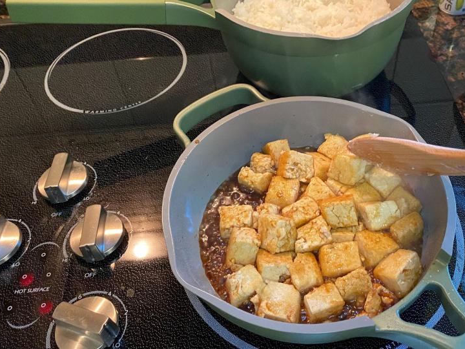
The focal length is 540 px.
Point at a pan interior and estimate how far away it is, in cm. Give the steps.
Position in the image: (300, 134)
Edge pixels: (168, 184), (418, 137)
Size in the image = sqrt((418 - 168)^2 + (184 - 137)^2) = 254 px
Actual size ≈ 23.9 cm
Distance from the camera = focal length * actual size / size in the image = 540 * 23.9 / 254 = 50.8 cm
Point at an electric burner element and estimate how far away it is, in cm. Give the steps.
Position in the image: (115, 70)
Edge pixels: (45, 88), (185, 53)
Size in the image = sqrt((185 - 45)^2 + (88 - 53)^2) = 144 px
Actual size ≈ 16.9 cm
Distance from the camera = focal length * actual size / size in the image = 540 * 16.9 / 144 = 63.4 cm
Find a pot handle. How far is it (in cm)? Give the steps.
Position in the image: (214, 106)
Edge pixels: (172, 127), (252, 87)
Size in the image = sqrt((252 - 172)^2 + (127 - 87)^2) = 89 px
Actual size ≈ 8.6 cm
Distance from the camera = focal length * actual size / size in the image = 540 * 8.6 / 89 = 52.2 cm
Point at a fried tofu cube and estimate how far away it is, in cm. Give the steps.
Position in the image: (399, 271)
Edge pixels: (383, 284), (418, 256)
Size in the image = sqrt((418 - 383)^2 + (284 - 256)^2) = 45 px
Actual size ≈ 3.6 cm
Distance from the camera = focal length * actual size / size in the image = 540 * 3.6 / 45 = 43.2 cm
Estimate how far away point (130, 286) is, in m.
0.453
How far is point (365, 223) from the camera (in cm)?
48.2
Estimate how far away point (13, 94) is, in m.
0.613
